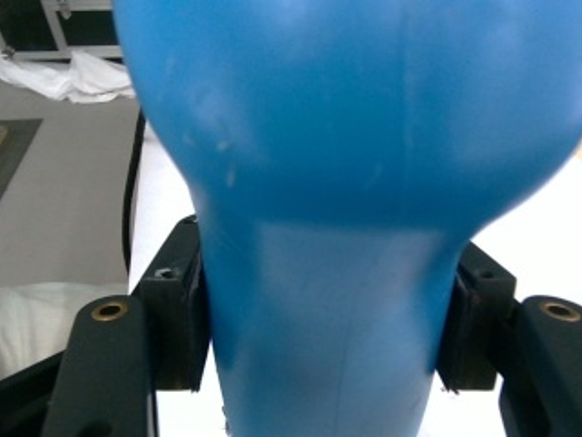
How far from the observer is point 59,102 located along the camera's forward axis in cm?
169.1

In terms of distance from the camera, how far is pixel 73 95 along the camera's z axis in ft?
5.621

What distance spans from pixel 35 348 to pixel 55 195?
107.0 cm

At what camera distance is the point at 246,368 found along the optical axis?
7.9 cm

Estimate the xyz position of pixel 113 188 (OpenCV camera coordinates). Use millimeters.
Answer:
(-616, -104, 1339)

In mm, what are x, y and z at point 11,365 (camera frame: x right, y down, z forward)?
(-281, 148, 380)

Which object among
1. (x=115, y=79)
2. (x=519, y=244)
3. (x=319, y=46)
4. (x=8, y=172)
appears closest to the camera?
(x=319, y=46)

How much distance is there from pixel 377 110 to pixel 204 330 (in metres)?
0.059

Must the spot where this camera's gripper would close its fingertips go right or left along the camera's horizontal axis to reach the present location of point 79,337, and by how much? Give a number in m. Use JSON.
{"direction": "left", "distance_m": 0.037}

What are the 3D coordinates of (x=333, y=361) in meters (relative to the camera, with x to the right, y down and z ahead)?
(0.008, 0.026, 0.072)

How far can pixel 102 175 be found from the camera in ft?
4.526

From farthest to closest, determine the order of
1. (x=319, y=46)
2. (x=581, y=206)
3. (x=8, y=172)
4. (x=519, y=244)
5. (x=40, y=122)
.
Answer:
(x=40, y=122) > (x=8, y=172) > (x=581, y=206) > (x=519, y=244) > (x=319, y=46)

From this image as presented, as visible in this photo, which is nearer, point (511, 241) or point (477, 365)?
point (477, 365)

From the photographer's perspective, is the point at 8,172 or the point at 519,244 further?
the point at 8,172

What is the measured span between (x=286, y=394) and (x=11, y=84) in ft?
7.347

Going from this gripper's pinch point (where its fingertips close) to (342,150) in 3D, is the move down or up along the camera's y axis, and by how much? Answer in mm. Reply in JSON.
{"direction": "up", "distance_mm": 16}

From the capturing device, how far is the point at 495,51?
4.3cm

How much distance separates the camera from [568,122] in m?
0.046

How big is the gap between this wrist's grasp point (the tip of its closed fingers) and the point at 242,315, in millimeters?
44

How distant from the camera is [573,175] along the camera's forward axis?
0.456 m

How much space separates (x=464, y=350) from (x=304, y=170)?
0.184ft

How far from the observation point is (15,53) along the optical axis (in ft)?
5.632

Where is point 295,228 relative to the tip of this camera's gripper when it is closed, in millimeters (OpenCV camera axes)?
(-3, -7, -59)

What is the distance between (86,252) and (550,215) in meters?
1.146

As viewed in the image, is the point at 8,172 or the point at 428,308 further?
the point at 8,172

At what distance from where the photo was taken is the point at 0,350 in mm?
381
